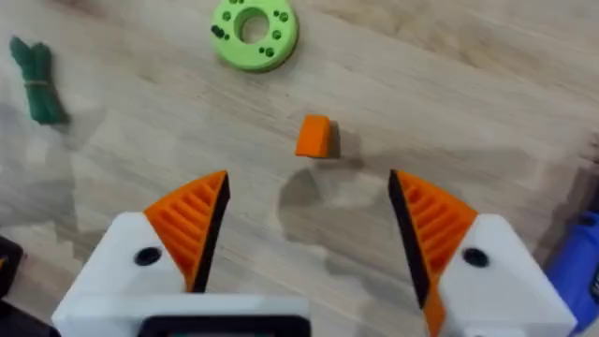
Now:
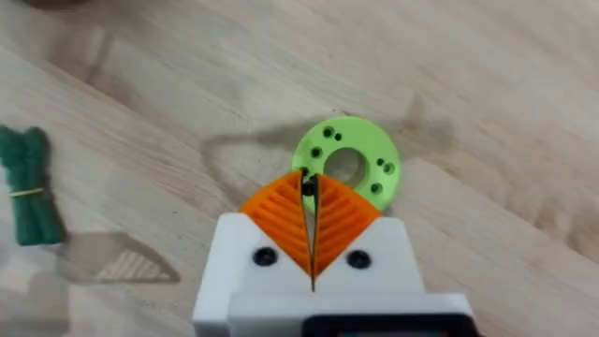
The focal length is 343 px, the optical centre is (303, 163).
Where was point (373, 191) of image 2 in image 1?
[275, 37]
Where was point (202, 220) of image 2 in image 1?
[157, 90]
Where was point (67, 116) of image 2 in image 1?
[59, 31]
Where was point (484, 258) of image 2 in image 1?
[386, 85]
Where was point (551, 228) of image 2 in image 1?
[442, 49]
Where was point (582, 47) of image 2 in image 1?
out of view
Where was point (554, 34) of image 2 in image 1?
out of view
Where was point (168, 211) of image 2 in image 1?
[132, 87]
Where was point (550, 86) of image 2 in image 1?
out of view
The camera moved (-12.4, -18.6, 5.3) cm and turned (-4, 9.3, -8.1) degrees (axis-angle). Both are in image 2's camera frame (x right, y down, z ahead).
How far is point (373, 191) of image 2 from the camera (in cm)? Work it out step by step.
Same point in image 1: (275, 37)
Lens distortion: small
With the camera's turn undone = (275, 37) rotated by (4, -9.3, 8.1) degrees = (237, -1)
Parallax in y = -1 − 191 = -192 px
Pixels from centre = -1 − 163 = -164 px
Depth = (focal length × move down − pixels from centre × move ahead) ÷ parallax = (343 × (-18.6) − (-164) × 5.3) ÷ (-192) = (-6379.8 − (-869.2)) ÷ (-192) = -5510.6 ÷ (-192) = 28.7 cm
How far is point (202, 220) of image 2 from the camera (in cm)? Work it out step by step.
Same point in image 1: (157, 90)
Lens distortion: small
With the camera's turn undone = (157, 90) rotated by (4, -9.3, 8.1) degrees = (97, 31)
Parallax in y = 31 − 220 = -189 px
Pixels from centre = 31 − 163 = -132 px
Depth = (focal length × move down − pixels from centre × move ahead) ÷ parallax = (343 × (-18.6) − (-132) × 5.3) ÷ (-189) = (-6379.8 − (-699.6)) ÷ (-189) = -5680.2 ÷ (-189) = 30.1 cm
